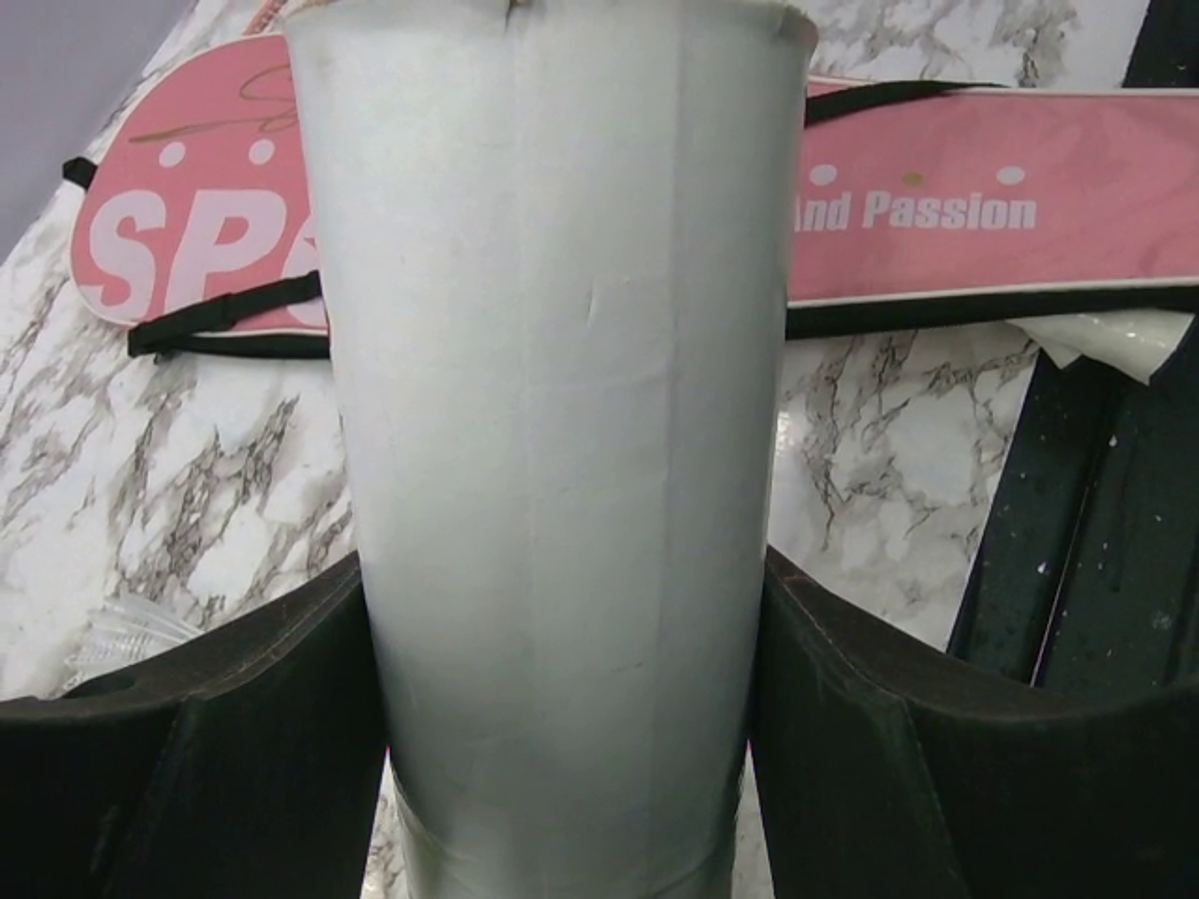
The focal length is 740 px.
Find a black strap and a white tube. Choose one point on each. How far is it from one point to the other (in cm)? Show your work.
Black strap: at (173, 332), depth ≈ 45.1 cm
White tube: at (551, 178), depth ≈ 7.0 cm
Gap across the image ≈ 26.7 cm
Depth gap = 45.1 − 7.0 = 38.1 cm
Distance = √(gap across the image² + depth gap²) = √(26.7² + 38.1²) = 46.5 cm
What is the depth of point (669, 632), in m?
0.09
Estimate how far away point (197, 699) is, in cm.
6.9
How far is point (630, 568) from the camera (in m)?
0.09
